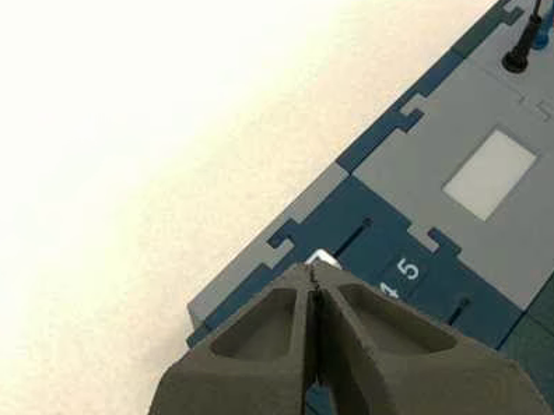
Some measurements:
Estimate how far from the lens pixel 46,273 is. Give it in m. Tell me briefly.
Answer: The camera is 0.355 m from pixel 46,273.
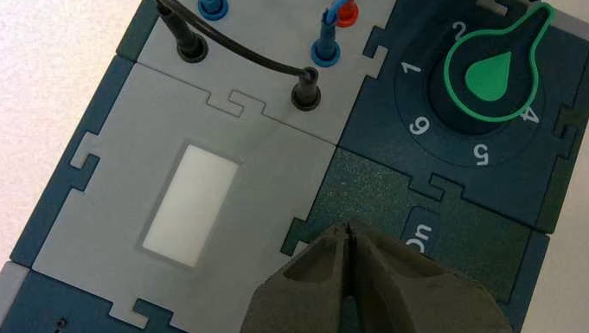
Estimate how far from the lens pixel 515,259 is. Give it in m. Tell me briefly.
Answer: The camera is 0.164 m from pixel 515,259.
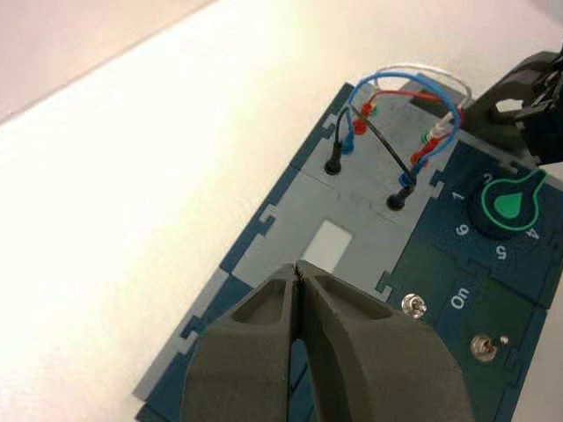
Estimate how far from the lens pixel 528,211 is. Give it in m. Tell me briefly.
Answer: The camera is 0.283 m from pixel 528,211.
